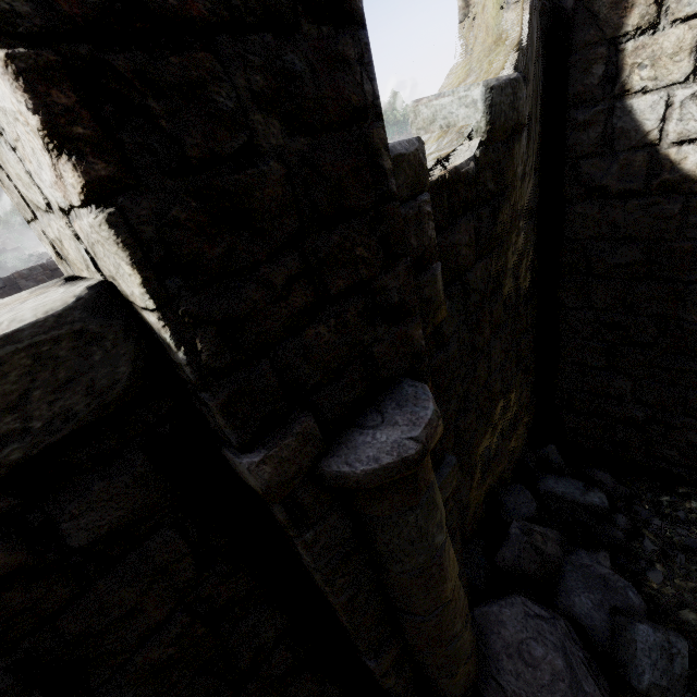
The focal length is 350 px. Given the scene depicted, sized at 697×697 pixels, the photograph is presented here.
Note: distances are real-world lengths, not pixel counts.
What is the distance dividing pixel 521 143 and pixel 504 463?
4.06m

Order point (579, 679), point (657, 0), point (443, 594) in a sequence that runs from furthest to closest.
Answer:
point (579, 679), point (657, 0), point (443, 594)

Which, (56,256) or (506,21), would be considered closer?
(56,256)

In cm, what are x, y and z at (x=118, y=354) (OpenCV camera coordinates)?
(-84, 2, 127)

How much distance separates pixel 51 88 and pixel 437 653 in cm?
407

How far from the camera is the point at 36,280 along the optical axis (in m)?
15.6

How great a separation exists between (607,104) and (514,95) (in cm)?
131

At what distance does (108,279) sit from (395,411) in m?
1.40

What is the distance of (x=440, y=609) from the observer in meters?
2.62

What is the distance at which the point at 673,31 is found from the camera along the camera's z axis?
118 inches

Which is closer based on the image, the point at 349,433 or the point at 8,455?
the point at 8,455

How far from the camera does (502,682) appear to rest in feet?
11.4

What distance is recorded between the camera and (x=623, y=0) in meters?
3.07

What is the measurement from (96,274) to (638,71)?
4.73m

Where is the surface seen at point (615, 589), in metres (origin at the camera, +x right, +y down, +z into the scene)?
(3.06, 2.76, 3.99)

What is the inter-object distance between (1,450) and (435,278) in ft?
7.59

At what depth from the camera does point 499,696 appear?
345 cm

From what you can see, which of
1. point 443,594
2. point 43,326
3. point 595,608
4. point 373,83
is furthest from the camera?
point 595,608

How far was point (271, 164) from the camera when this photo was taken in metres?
1.26

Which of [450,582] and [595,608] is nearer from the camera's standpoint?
[450,582]

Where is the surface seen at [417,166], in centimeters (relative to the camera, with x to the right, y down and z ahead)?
(41, -108, 206)

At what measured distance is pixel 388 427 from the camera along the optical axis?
178 cm

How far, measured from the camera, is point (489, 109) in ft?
9.11
